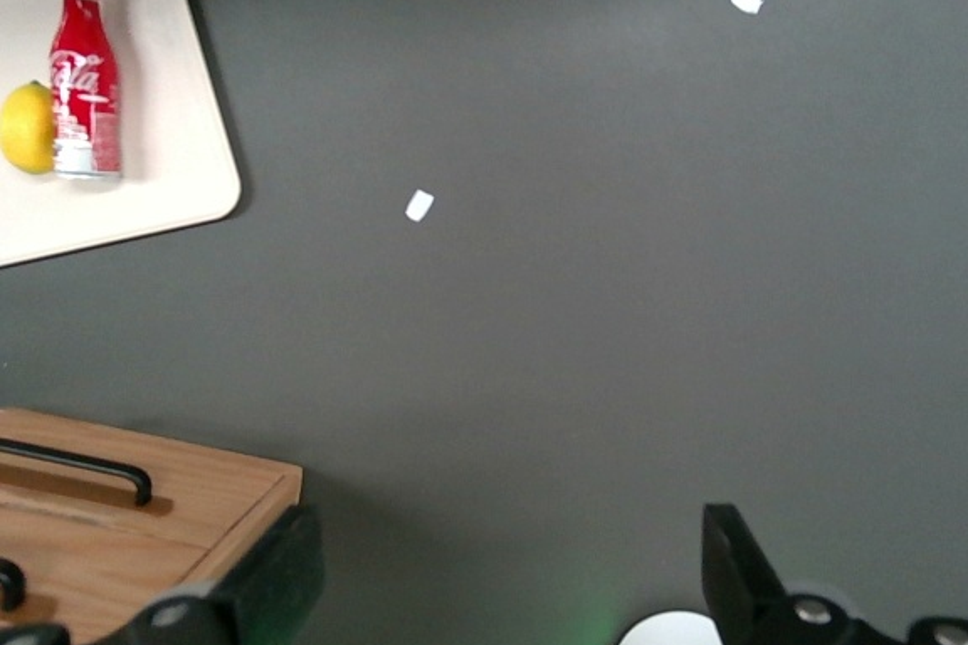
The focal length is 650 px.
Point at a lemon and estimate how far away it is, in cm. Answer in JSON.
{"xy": [27, 130], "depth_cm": 60.2}
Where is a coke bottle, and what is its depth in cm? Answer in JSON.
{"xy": [84, 59], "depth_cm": 59.1}
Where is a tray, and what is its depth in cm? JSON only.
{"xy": [180, 177], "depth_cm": 65.0}
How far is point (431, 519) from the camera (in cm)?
71.5
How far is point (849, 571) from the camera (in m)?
0.726
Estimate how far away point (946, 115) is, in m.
0.641
